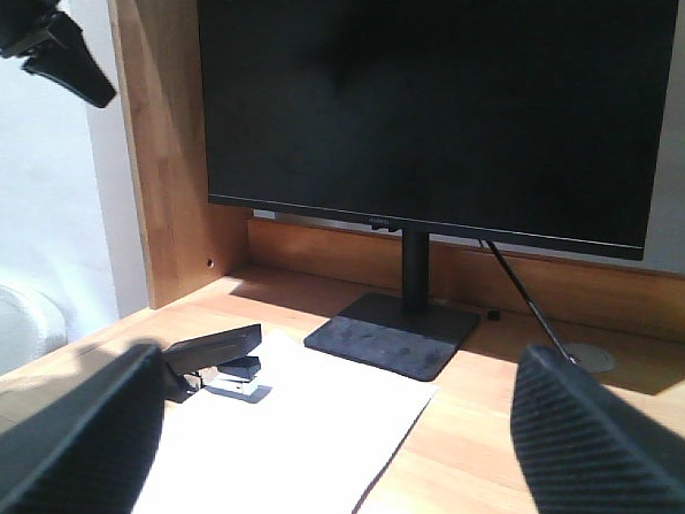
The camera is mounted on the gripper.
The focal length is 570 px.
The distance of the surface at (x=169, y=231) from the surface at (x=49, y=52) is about 36.8 centimetres.
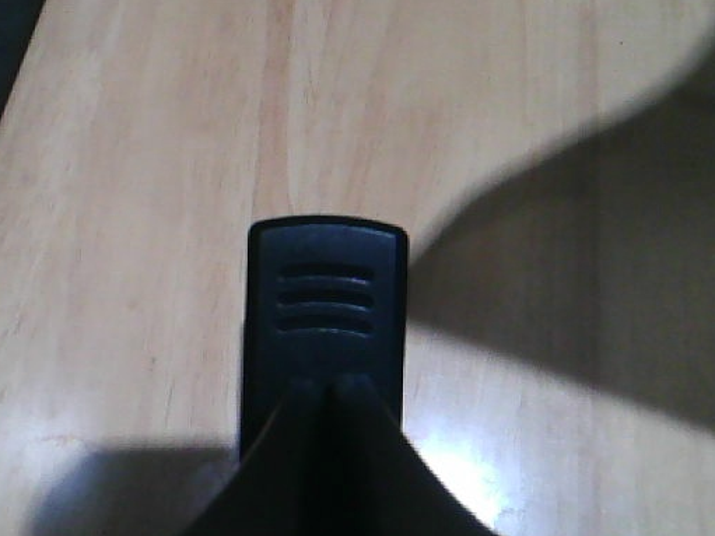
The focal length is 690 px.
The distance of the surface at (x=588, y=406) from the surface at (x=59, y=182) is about 18.8 centimetres.
